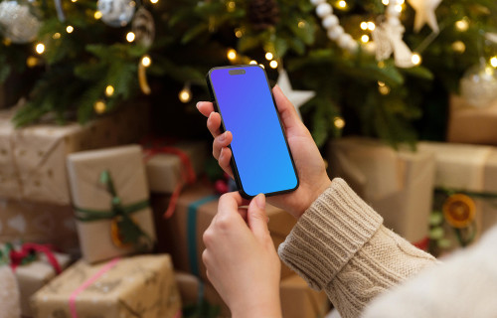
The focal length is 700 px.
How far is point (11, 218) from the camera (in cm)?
104.3
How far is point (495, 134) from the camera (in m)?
1.093
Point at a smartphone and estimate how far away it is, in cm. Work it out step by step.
Location: (252, 130)
Opposite edges: (231, 66), (274, 194)
Apparent span = √((274 − 231)² + (194 − 66)²) = 135 px
Real span ≈ 14.4 cm
Distance from the camera = focal length × real span / apparent span = 700 × 14.4 / 135 = 74.7 cm
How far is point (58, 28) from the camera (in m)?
0.939
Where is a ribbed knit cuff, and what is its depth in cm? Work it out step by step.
Location: (329, 235)
Opposite edges: (297, 272), (359, 198)
Apparent span = √((359 − 297)² + (272 − 198)²) = 97 px
Real span ≈ 9.8 cm
Distance from the camera = focal length × real span / apparent span = 700 × 9.8 / 97 = 70.7 cm
